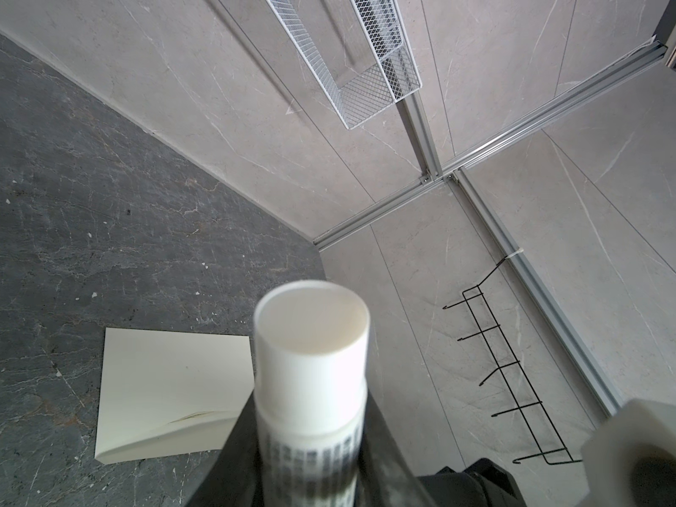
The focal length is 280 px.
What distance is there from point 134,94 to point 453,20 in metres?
0.561

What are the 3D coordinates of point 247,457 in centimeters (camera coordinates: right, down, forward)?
(-2.3, 4.7, 7.0)

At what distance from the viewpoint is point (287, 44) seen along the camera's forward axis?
447mm

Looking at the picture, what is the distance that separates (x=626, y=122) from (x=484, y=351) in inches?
23.28

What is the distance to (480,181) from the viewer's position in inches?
32.33

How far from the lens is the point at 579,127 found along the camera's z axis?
74.9 centimetres

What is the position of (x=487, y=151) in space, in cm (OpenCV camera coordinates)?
(40.9, -26.8, 82.2)

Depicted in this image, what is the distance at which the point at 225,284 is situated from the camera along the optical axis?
47.5 centimetres

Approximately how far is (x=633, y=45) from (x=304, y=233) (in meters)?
0.904

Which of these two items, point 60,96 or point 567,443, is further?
point 567,443

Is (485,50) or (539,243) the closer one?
(485,50)

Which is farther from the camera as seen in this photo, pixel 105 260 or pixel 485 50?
pixel 485 50

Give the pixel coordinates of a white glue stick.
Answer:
[312,351]

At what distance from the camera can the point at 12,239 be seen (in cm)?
23.8

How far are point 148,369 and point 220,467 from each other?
12.44 inches

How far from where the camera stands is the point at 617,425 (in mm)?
96

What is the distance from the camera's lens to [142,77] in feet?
1.337

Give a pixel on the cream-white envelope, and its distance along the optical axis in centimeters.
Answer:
(169, 385), 32.0 centimeters

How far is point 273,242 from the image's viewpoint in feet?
2.232
